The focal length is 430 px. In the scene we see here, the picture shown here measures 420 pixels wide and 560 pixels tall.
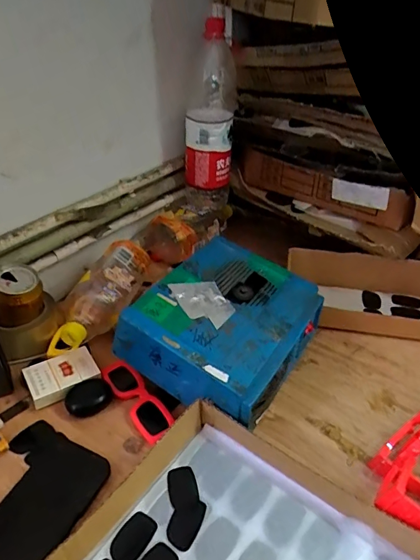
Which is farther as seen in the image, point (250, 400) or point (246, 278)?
point (246, 278)

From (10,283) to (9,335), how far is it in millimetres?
75

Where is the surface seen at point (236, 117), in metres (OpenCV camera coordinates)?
(0.052, -0.316, 0.835)

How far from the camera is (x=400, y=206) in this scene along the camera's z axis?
738 millimetres

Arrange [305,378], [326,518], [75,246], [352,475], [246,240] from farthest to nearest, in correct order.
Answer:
[246,240]
[75,246]
[305,378]
[352,475]
[326,518]

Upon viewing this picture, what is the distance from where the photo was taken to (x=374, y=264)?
748mm

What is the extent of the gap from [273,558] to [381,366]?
1.070 feet

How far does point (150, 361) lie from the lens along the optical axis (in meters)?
0.532

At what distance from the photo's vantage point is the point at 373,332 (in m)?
0.678

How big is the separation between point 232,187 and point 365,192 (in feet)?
0.857

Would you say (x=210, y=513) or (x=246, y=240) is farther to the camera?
(x=246, y=240)

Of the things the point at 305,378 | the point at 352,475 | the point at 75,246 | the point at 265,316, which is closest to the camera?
the point at 352,475

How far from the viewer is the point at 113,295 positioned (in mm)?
623

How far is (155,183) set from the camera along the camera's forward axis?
836 mm

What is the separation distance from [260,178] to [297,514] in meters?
0.632

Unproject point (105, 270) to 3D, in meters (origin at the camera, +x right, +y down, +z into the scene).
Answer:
(-0.152, -0.014, 0.626)

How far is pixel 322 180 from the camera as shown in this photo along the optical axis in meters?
0.801

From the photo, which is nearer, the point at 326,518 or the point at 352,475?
the point at 326,518

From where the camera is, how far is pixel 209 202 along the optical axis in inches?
33.62

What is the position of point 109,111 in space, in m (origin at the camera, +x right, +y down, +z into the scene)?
(-0.183, -0.308, 0.782)

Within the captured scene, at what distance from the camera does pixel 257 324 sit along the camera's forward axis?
0.546m

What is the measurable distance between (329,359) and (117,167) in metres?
0.494

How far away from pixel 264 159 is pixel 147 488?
644 mm
